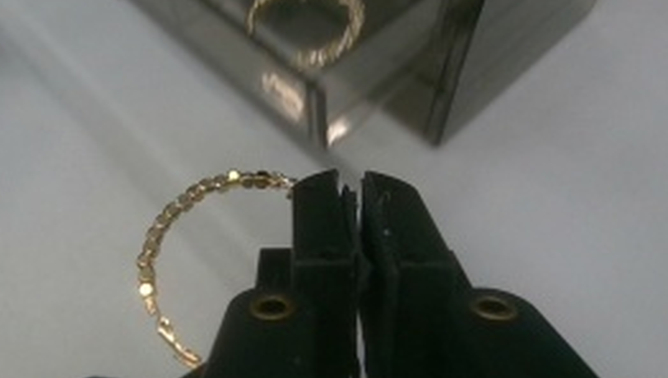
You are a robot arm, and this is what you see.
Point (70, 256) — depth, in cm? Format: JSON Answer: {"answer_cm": 23}
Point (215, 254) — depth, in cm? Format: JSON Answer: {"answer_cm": 23}
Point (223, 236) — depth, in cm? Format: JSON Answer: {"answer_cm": 24}
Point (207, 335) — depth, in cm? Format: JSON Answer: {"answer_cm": 22}
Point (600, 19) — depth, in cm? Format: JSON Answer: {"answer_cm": 32}
